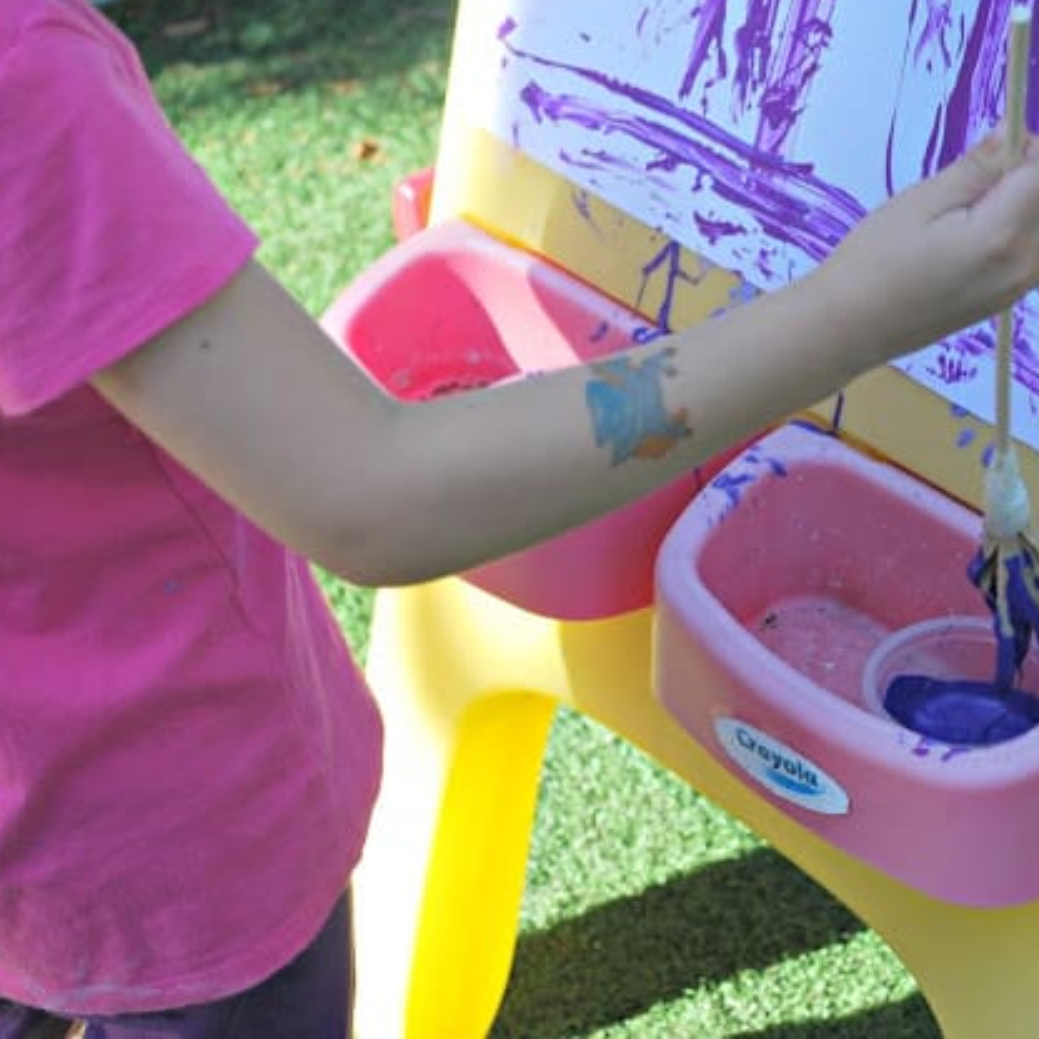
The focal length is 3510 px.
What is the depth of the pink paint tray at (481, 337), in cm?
141.4
